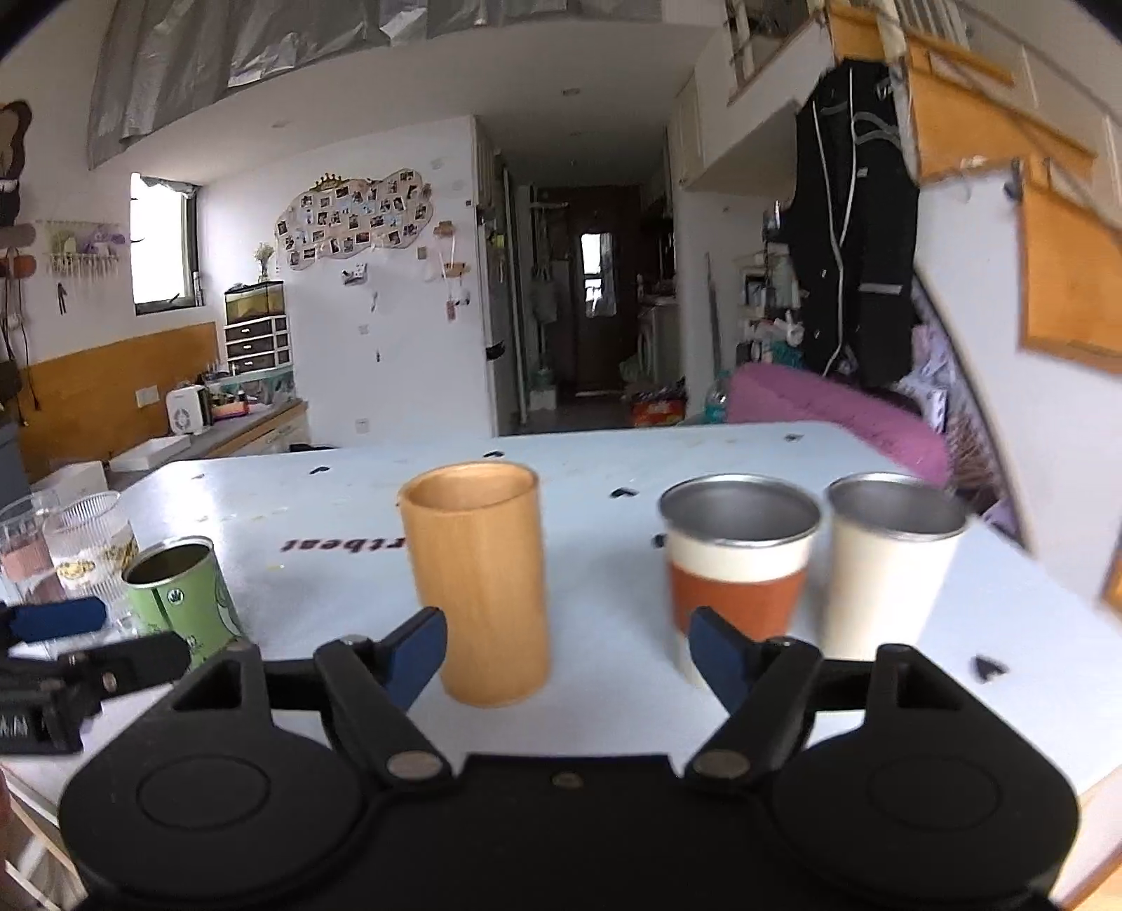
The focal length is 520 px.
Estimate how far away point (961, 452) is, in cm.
64.1
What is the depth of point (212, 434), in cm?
191.4
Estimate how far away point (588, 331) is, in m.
4.395
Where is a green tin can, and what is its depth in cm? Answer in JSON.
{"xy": [183, 596], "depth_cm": 24.4}
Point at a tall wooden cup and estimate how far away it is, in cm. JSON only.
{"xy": [481, 582], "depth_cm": 23.3}
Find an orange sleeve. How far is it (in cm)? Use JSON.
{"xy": [748, 603], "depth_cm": 22.5}
